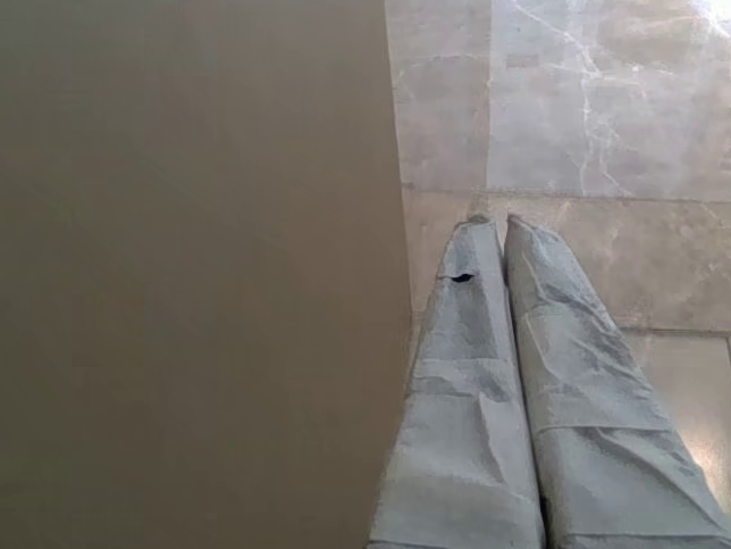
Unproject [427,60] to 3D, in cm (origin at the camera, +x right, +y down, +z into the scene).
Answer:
(11.8, -40.1, 140.2)

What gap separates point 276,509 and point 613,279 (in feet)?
2.407

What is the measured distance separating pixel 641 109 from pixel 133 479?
3.913 ft

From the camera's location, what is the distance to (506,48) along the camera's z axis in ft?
4.605

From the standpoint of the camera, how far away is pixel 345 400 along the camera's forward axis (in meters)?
0.550

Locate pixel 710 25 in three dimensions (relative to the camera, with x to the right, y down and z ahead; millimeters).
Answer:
(673, -486, 1399)

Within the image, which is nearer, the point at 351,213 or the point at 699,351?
the point at 351,213

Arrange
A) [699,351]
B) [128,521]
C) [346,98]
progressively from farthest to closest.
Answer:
[699,351] > [346,98] > [128,521]

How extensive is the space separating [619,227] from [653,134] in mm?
235

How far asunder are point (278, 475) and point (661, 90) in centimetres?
113.6

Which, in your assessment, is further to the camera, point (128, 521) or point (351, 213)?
point (351, 213)

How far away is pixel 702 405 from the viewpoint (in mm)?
859

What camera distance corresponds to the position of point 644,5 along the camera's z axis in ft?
4.824

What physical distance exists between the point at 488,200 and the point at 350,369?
0.629m

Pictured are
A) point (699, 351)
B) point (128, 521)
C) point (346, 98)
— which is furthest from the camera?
point (699, 351)

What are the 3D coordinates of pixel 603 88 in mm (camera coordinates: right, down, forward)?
(423, -330, 1293)

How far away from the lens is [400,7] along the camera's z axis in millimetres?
1542

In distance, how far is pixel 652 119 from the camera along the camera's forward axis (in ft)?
4.009

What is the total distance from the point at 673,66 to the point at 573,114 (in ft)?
0.806

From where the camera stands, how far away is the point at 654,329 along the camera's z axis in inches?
36.92

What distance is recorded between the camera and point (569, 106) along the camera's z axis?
126.7 centimetres

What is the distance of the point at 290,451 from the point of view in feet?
1.349
